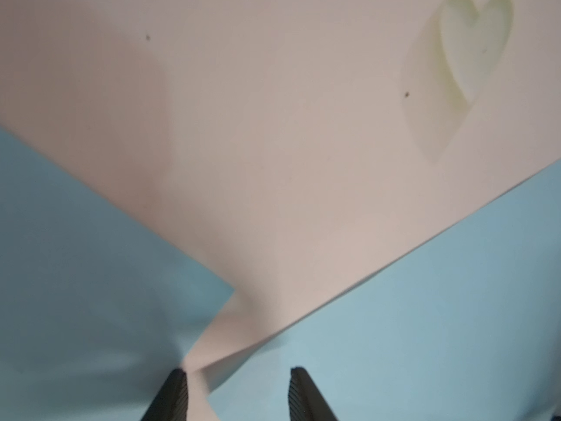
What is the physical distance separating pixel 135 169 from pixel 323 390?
4.15 inches

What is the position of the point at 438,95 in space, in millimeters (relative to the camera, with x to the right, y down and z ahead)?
(53, -37, 111)

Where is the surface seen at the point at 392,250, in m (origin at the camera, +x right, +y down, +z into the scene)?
(0.041, 0.014, 0.118)

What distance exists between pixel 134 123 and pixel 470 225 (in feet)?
0.437

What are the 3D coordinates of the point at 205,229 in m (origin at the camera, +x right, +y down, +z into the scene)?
(-0.022, 0.005, 0.084)

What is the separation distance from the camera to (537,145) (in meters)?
0.140

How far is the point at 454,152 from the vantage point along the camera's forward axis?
0.120 m

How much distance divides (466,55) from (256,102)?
3.10 inches

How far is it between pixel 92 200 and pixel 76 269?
0.059 feet

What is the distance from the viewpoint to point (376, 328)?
12.4 cm

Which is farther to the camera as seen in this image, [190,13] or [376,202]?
[376,202]

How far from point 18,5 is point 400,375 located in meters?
0.174

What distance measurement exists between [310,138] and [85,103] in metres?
0.062

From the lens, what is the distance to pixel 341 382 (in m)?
0.122

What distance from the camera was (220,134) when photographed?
80 mm

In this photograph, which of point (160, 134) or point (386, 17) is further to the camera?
point (386, 17)

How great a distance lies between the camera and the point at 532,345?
0.178m

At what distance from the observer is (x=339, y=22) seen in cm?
8.9

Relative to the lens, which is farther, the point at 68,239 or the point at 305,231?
the point at 305,231

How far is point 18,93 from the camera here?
59 millimetres

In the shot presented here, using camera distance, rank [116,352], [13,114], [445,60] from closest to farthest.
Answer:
[13,114] → [116,352] → [445,60]

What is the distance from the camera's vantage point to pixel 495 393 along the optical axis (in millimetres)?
175

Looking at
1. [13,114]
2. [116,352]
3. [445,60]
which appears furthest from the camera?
[445,60]
